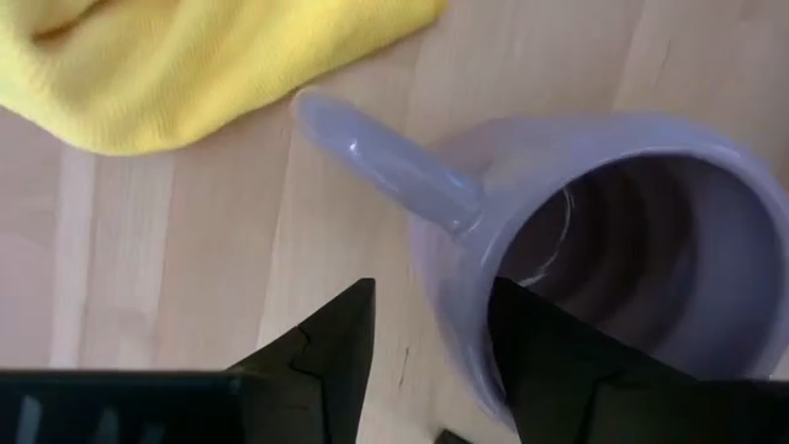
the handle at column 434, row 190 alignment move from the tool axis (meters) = left by 0.002 / up by 0.033
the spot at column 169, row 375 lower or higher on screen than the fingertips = lower
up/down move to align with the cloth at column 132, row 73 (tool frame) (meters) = up by 0.058
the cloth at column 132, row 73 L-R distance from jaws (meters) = left by 0.099
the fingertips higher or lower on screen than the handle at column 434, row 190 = lower
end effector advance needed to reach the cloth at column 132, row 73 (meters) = 0.044
